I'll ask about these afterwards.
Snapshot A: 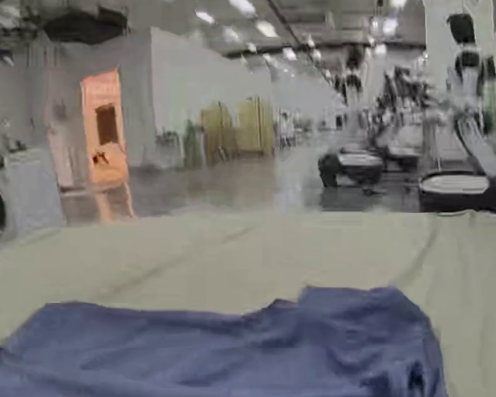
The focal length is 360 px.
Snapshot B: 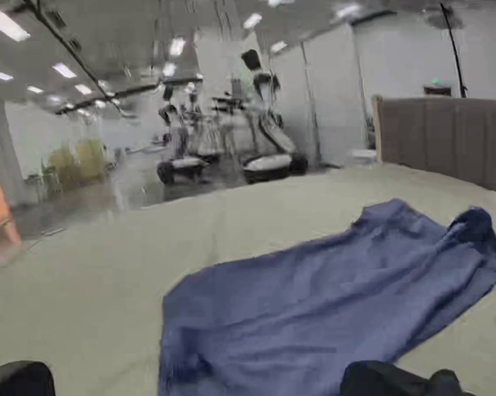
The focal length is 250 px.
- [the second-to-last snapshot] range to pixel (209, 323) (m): 0.5
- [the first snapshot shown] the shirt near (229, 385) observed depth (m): 0.3
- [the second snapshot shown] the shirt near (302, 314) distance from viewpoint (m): 0.3
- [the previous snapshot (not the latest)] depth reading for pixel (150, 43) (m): 6.9
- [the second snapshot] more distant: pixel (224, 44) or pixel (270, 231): pixel (224, 44)
